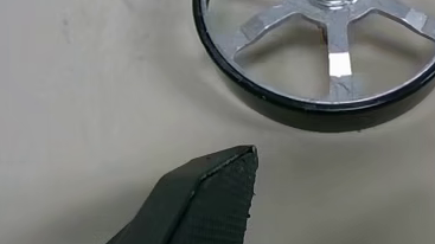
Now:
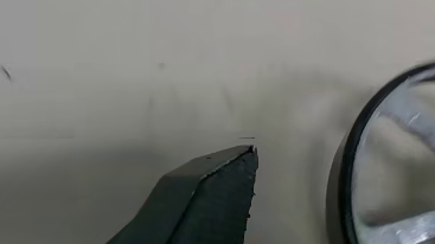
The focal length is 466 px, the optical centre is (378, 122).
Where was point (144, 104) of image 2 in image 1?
[59, 26]
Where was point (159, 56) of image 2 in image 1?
out of view
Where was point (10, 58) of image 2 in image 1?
out of view
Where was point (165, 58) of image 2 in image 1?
out of view
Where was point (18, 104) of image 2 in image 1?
out of view
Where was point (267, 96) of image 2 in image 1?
out of view
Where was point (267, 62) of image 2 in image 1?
out of view
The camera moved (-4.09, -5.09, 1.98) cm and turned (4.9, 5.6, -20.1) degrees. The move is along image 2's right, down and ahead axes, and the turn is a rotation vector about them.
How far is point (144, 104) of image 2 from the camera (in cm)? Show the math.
Same point in image 1: (59, 26)
Lens distortion: too large to triangulate
Estimated depth ≈ 12.3 cm
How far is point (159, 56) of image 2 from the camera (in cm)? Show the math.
Same point in image 1: out of view, so can't triangulate
Estimated depth ≈ 13.4 cm
